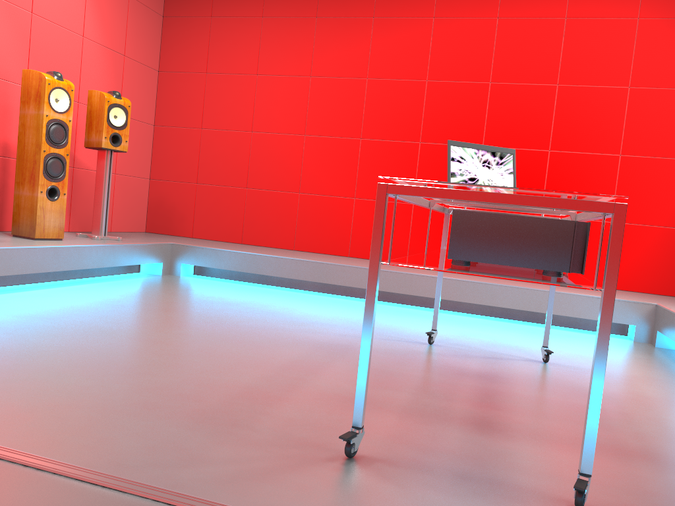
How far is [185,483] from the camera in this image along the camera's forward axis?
4.00 ft

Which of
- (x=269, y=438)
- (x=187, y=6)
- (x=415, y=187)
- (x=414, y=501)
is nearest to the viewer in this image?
(x=414, y=501)

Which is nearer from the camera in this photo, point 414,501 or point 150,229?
point 414,501

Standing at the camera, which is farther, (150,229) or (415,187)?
(150,229)

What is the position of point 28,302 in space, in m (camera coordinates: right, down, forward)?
(-1.55, 0.25, 2.93)

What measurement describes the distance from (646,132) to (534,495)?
3757mm

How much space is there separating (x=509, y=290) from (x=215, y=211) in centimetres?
274

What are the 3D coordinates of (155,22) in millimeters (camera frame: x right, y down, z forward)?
(-1650, -2085, 5291)

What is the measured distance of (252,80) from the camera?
5.16 m

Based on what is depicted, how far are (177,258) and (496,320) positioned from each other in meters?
2.41

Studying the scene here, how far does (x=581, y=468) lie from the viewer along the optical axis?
1.29 m

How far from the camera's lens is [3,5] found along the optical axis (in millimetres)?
3766

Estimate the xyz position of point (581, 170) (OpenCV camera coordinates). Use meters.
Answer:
(1.84, -0.62, 4.42)

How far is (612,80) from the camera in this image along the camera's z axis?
4.34 meters

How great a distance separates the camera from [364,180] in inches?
193

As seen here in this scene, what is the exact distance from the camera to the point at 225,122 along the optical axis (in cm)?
525

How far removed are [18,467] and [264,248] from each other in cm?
436

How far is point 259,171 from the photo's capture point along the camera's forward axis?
517cm

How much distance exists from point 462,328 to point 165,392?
2109mm

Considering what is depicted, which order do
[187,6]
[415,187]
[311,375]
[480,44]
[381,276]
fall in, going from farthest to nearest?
[187,6], [480,44], [381,276], [311,375], [415,187]

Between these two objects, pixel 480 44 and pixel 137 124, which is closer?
pixel 480 44

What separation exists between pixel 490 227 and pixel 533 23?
11.4ft

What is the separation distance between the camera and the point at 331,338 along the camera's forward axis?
110 inches
